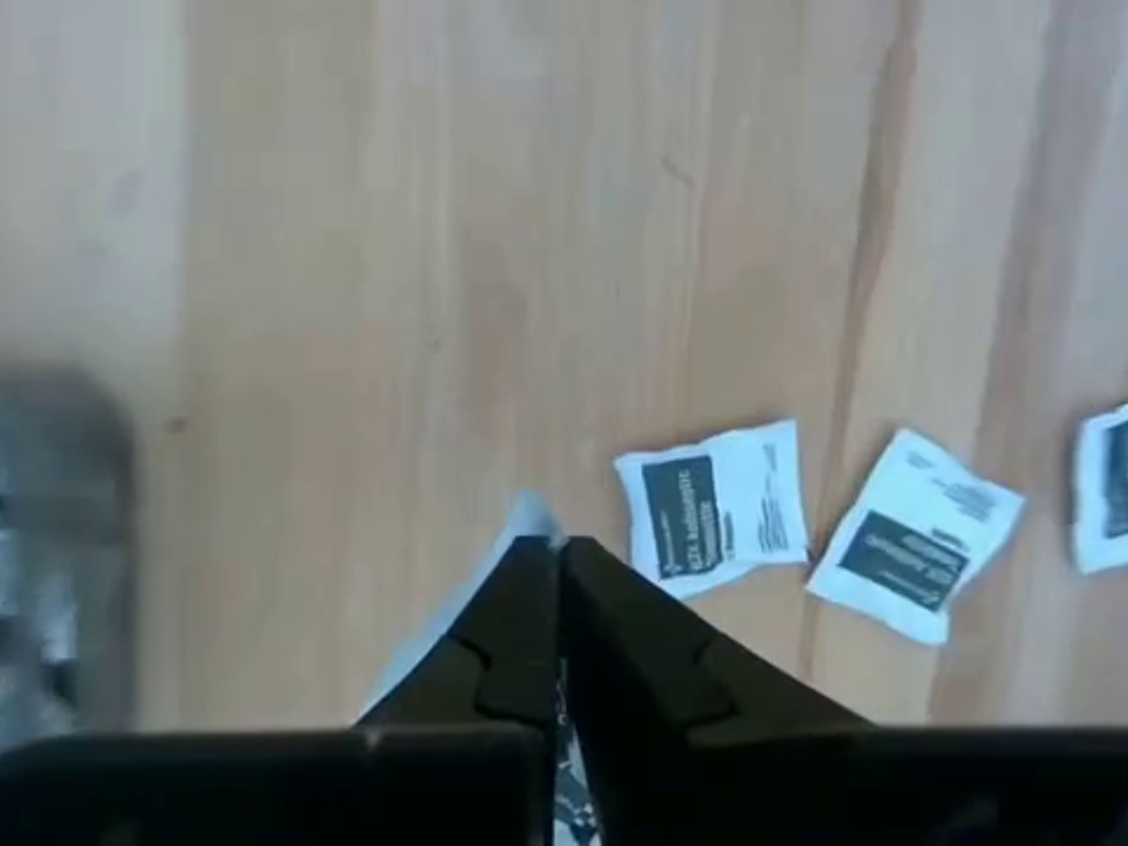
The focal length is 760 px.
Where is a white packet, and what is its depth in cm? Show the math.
Pixel: (929, 520)
Edges: (872, 616), (962, 467)
Span in the image = √((962 - 872)² + (616 - 467)²) = 174 px
True span ≈ 5.2 cm
Distance from the camera = focal length × true span / span in the image = 760 × 5.2 / 174 = 22.7 cm
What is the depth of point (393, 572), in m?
0.22
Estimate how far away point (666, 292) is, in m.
0.21
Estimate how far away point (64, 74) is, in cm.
18.9
